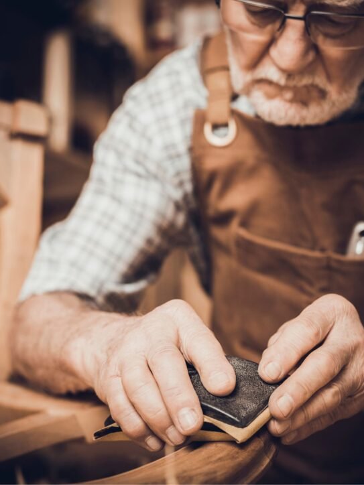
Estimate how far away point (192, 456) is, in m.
0.402
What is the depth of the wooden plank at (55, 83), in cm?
147.9
